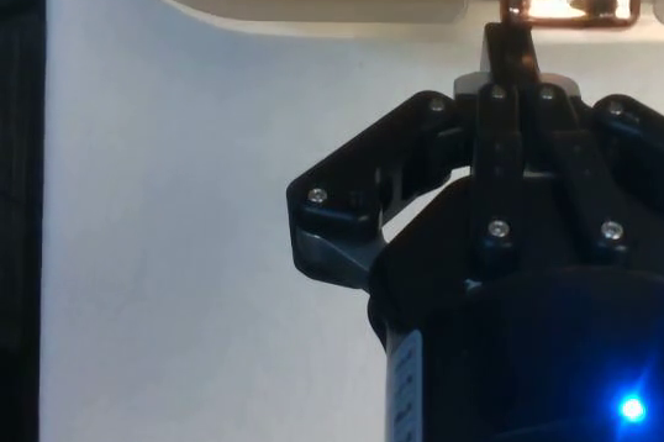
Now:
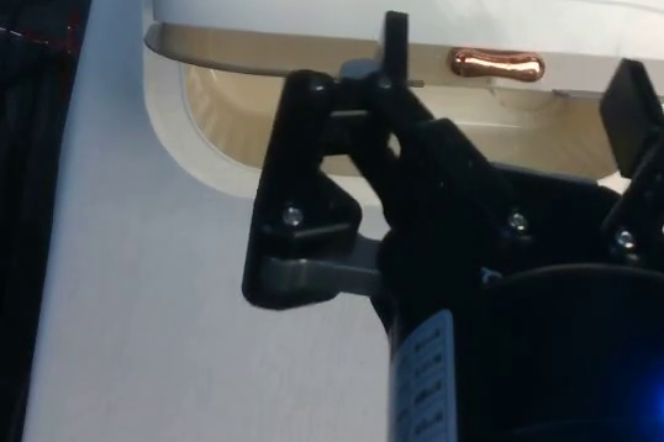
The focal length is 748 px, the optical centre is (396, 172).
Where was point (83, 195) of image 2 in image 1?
[73, 80]
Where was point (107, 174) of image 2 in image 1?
[100, 50]
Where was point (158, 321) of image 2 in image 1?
[184, 245]
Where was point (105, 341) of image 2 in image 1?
[121, 271]
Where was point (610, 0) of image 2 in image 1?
out of view
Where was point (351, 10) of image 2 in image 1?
out of view
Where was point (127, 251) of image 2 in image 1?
[136, 153]
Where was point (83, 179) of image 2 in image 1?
[71, 58]
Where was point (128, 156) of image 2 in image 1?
[124, 23]
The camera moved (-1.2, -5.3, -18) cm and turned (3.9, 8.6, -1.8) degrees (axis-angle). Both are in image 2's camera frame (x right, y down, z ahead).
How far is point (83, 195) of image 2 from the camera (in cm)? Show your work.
In image 1: (73, 80)
Lens distortion: small
With the camera's turn undone = (73, 80) rotated by (-3.9, -8.6, 1.8) degrees = (-65, 113)
Shift in x = -65 - 83 = -148 px
Pixels from centre = -65 - 396 = -461 px
Depth = (focal length × move right - pixels from centre × move ahead) / shift = (748 × (-1.2) - (-461) × (-18)) / (-148) = (-897.6 - 8298) / (-148) = -9195.6 / (-148) = 62.1 cm
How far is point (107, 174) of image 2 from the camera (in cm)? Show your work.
In image 1: (100, 50)
Lens distortion: small
With the camera's turn undone = (100, 50) rotated by (-3.9, -8.6, 1.8) degrees = (-32, 83)
Shift in x = -32 - 107 = -139 px
Pixels from centre = -32 - 396 = -428 px
Depth = (focal length × move right - pixels from centre × move ahead) / shift = (748 × (-1.2) - (-428) × (-18)) / (-139) = (-897.6 - 7704) / (-139) = -8601.6 / (-139) = 61.9 cm
